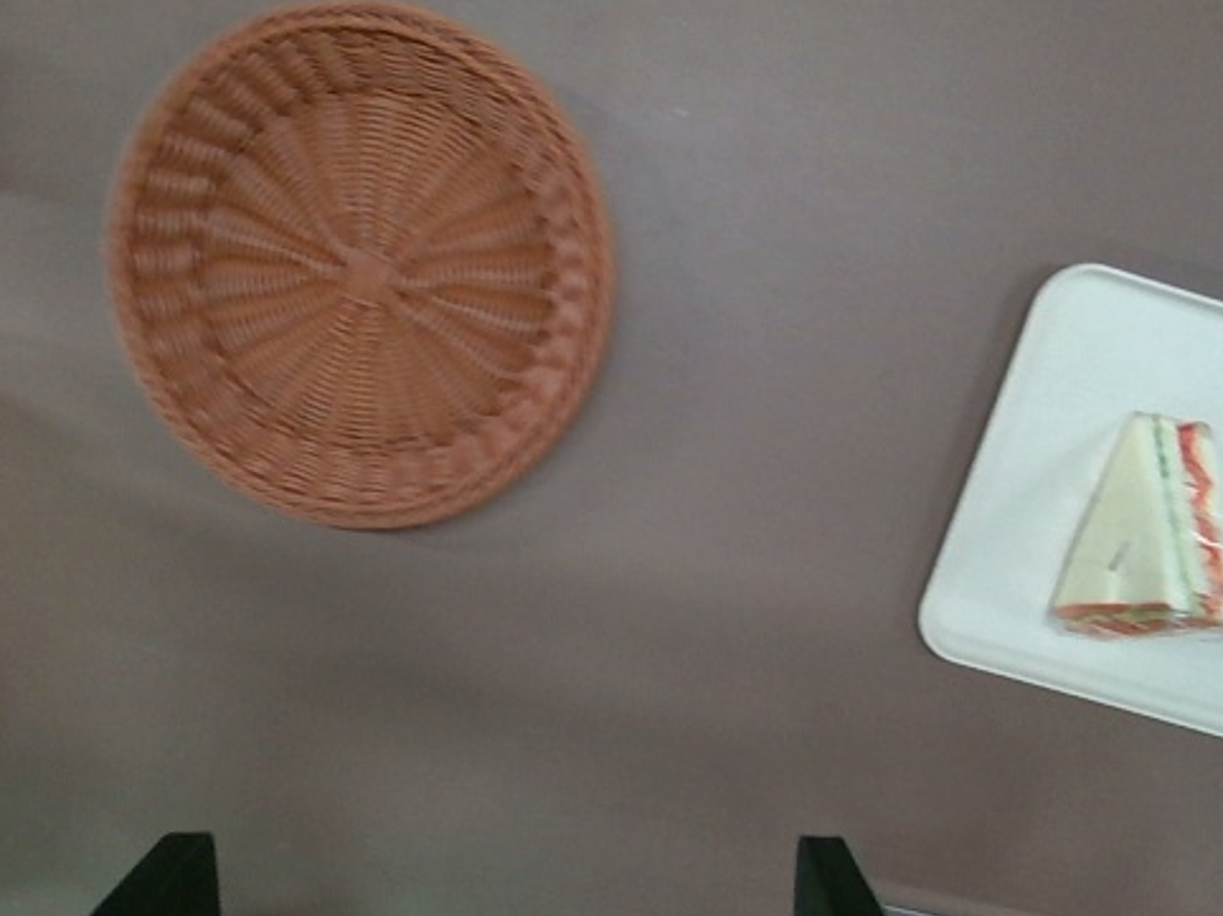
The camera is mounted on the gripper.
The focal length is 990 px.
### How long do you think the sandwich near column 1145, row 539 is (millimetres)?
140 mm

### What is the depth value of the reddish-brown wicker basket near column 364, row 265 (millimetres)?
601 mm

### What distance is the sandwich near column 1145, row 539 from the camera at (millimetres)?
572 mm

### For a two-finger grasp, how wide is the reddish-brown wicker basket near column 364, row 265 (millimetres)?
290 mm

